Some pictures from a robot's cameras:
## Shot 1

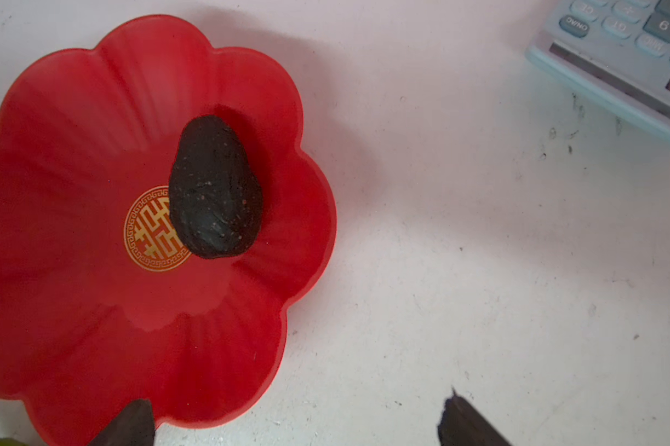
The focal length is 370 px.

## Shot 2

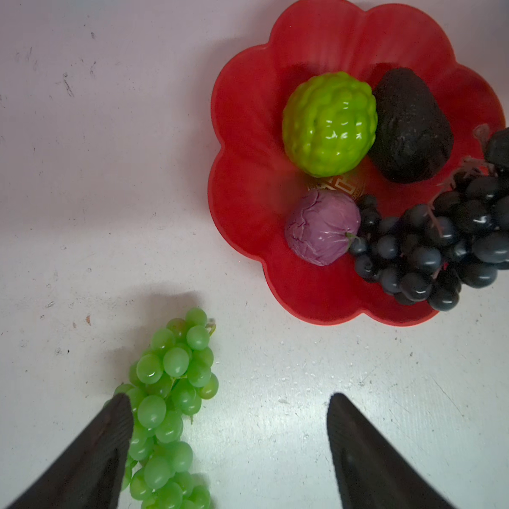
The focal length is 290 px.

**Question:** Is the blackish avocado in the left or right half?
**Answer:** right

